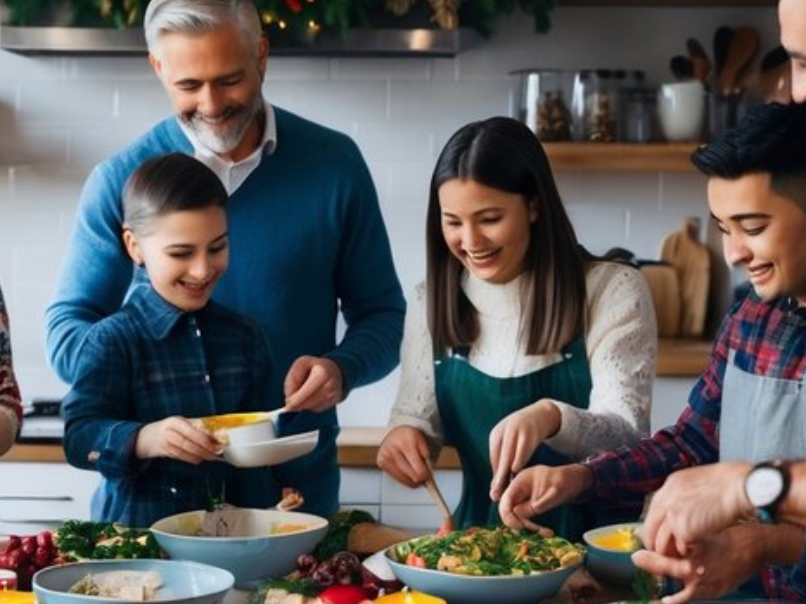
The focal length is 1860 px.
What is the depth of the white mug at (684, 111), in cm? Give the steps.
Opposite edges: (681, 79), (681, 143)
Real size ≈ 17.3 cm
Apparent size = 143 - 79 = 64 px
Depth = focal length × real size / apparent size = 1860 × 17.3 / 64 = 502.8 cm
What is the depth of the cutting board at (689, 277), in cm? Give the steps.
Opposite edges: (685, 220), (703, 337)
Real size ≈ 33.7 cm
Apparent size = √((703 - 685)² + (337 - 220)²) = 118 px
Depth = focal length × real size / apparent size = 1860 × 33.7 / 118 = 531.2 cm
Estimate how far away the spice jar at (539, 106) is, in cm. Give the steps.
Opposite edges: (546, 68), (546, 143)
Real size ≈ 20.4 cm
Apparent size = 143 - 68 = 75 px
Depth = focal length × real size / apparent size = 1860 × 20.4 / 75 = 505.9 cm
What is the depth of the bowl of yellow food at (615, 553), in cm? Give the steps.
Opposite edges: (613, 524), (613, 588)
Real size ≈ 8.8 cm
Apparent size = 588 - 524 = 64 px
Depth = focal length × real size / apparent size = 1860 × 8.8 / 64 = 255.8 cm
